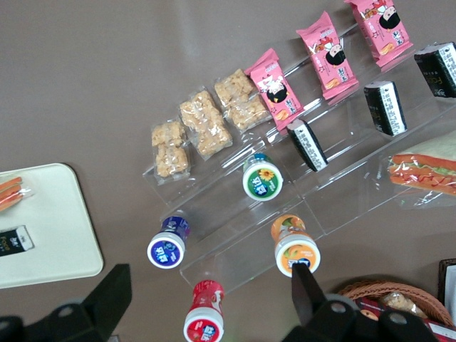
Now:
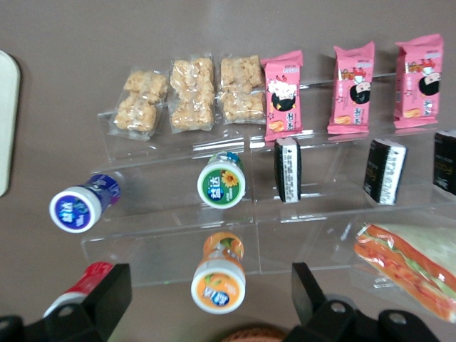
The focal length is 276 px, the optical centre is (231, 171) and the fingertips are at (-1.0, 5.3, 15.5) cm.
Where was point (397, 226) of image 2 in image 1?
[417, 146]
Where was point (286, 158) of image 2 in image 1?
[301, 137]
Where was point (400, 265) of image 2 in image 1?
[432, 176]
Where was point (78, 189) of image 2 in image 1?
[160, 234]
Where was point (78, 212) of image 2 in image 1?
[169, 251]
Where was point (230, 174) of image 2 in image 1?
[265, 170]
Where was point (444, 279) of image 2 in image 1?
out of view
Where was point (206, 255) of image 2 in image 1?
[277, 238]
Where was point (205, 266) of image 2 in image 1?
[280, 246]
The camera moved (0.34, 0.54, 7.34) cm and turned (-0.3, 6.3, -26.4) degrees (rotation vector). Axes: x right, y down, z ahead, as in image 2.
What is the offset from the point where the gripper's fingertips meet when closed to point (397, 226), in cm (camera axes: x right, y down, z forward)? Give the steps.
In image 1: (417, 146)
Lens distortion: small
Corrected for the turn = (417, 146) rotated by (0.3, -6.3, 26.4) degrees = (369, 220)
Parallax in x = 369 - 397 = -28 px
Pixels from centre = 369 - 231 = 138 px
Depth = (focal length * move right - pixels from centre * move ahead) / parallax = (276 * 0.34 - 138 * 7.34) / (-28) = (93.84 - 1012.92) / (-28) = -919.08 / (-28) = 32.8 cm
Right of the camera ~ 20.1 cm
Down from the camera ~ 6.6 cm
Offset = (right, down, depth) - fingertips = (20.1, 6.6, 32.8) - (-1.0, 5.3, 15.5) = (21.1, 1.3, 17.3) cm
Between the fingers? no
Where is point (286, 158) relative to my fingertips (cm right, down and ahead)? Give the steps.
In image 1: (301, 137)
Lens distortion: small
Corrected for the turn = (301, 137) rotated by (0.3, -6.3, 26.4) degrees = (278, 164)
Parallax in x = 278 - 286 = -8 px, too small to triangulate
Estimated depth ~ 33.5 cm
Right of the camera = (x - centre x) * depth / focal length = (286 - 231) * 33.5 / 276 = 6.7 cm
Down from the camera = (y - centre y) * depth / focal length = (158 - 171) * 33.5 / 276 = -1.6 cm
Offset = (right, down, depth) - fingertips = (6.7, -1.6, 33.5) - (-1.0, 5.3, 15.5) = (7.7, -6.9, 18.0) cm
Between the fingers? no
